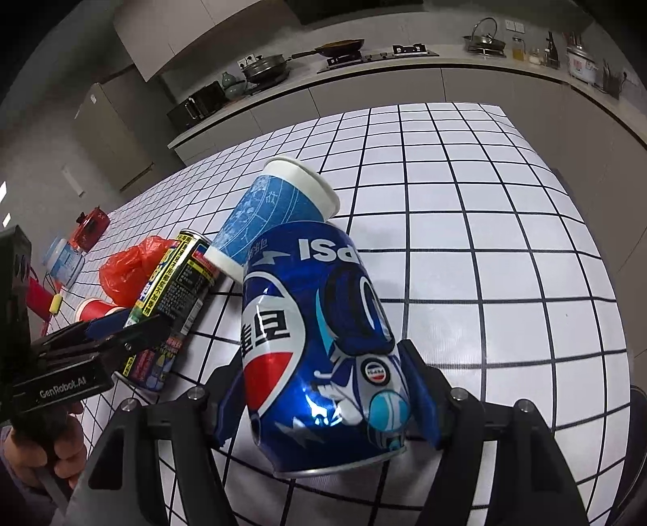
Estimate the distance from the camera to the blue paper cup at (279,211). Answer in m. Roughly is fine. Around 0.13 m.
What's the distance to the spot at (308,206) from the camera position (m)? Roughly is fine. Depth: 0.14 m.
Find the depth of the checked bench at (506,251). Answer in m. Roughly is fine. It's 0.13 m away.
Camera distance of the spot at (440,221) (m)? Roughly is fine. It's roughly 0.16 m from the lens.
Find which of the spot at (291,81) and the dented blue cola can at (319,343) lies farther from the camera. That's the spot at (291,81).
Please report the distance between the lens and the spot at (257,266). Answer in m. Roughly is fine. About 0.10 m.
